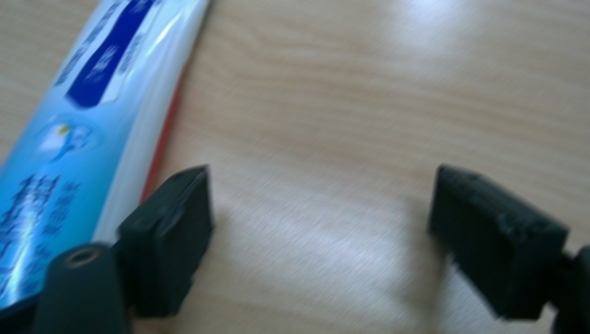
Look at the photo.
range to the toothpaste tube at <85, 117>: 9 cm
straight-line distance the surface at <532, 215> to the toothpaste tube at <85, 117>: 12 cm
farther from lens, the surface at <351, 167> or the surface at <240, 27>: the surface at <240, 27>
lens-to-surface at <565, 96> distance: 13 cm
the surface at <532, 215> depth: 6 cm
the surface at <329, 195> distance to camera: 11 cm
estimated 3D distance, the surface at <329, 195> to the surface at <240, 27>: 10 cm
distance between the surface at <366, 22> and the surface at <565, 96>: 10 cm
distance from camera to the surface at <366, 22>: 16 cm
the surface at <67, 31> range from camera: 16 cm
